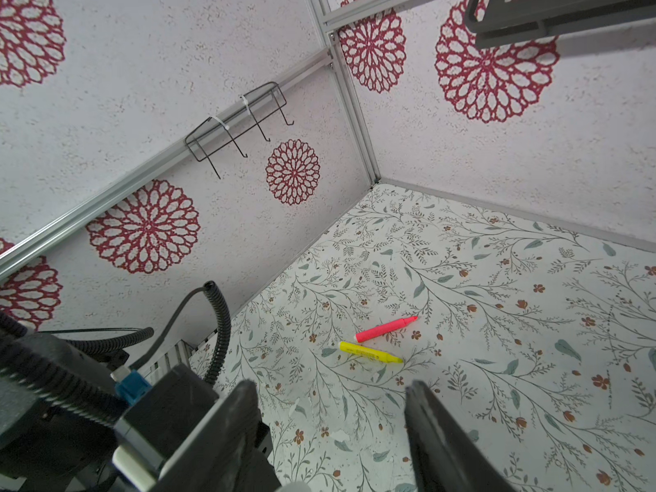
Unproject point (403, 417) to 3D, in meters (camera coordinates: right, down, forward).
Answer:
(0.112, 0.237, 0.410)

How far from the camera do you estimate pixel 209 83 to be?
1.932ft

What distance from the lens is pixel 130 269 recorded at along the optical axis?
0.62 meters

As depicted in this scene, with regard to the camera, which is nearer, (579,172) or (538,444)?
(538,444)

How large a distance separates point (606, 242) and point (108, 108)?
91.1cm

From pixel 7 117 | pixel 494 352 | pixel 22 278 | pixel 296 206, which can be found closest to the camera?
pixel 494 352

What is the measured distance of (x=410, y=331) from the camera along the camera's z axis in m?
0.49

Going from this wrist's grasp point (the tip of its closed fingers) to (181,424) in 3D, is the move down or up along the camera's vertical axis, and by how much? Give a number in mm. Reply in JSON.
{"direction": "down", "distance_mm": 20}

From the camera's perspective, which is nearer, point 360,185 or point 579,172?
point 579,172

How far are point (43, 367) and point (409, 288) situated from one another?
1.728 feet

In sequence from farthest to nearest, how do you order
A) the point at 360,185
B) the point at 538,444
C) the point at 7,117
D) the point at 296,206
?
the point at 360,185 → the point at 296,206 → the point at 7,117 → the point at 538,444

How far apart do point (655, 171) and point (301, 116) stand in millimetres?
684

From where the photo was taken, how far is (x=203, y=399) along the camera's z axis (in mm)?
123

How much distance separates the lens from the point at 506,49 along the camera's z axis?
0.44 metres

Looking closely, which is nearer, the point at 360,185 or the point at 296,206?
the point at 296,206

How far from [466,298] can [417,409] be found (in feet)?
1.53

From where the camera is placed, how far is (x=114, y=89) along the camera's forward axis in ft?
1.67

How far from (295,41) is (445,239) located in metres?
0.57

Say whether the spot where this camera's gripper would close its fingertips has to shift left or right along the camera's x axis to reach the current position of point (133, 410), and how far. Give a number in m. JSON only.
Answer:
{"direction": "left", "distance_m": 0.078}

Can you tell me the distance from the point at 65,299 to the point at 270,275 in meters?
0.45

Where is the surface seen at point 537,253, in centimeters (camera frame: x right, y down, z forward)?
(37.9, 1.3, 49.0)

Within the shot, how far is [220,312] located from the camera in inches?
8.34

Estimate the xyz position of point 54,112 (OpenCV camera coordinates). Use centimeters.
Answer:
(-47.3, -21.7, 47.7)

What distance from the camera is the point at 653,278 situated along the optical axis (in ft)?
1.29

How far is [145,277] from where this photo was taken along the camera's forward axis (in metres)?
0.64

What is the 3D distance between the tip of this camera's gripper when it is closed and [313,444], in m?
0.42

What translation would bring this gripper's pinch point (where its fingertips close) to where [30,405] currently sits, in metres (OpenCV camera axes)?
(-0.143, 0.023, 0.040)
